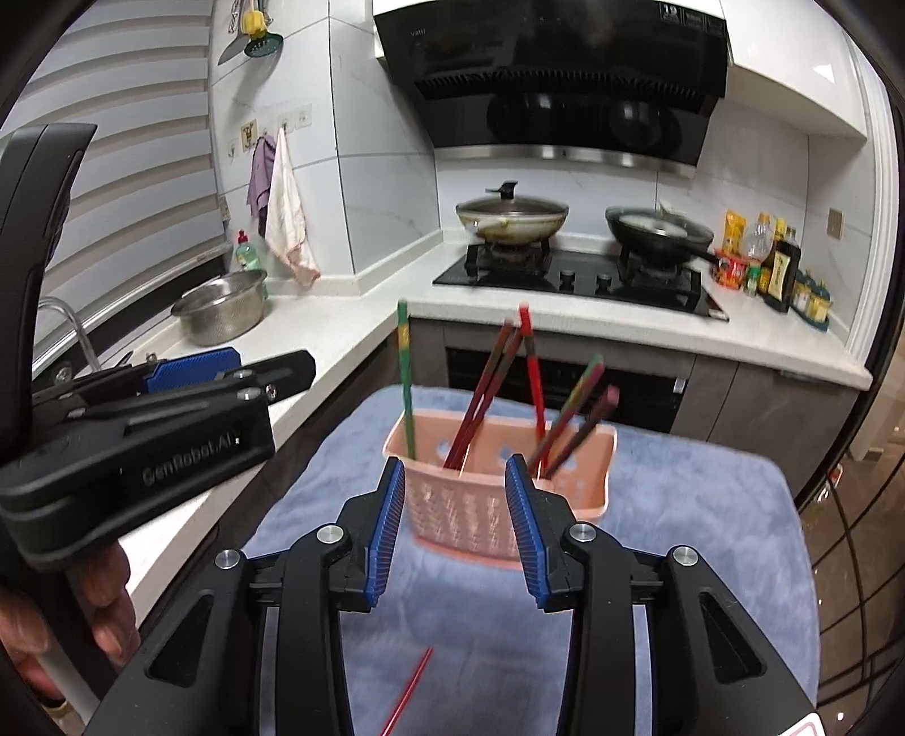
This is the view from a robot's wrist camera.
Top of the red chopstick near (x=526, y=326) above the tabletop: 24cm
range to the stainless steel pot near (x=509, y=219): 80cm
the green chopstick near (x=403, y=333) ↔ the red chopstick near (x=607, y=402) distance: 18cm
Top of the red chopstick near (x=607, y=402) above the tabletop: 23cm
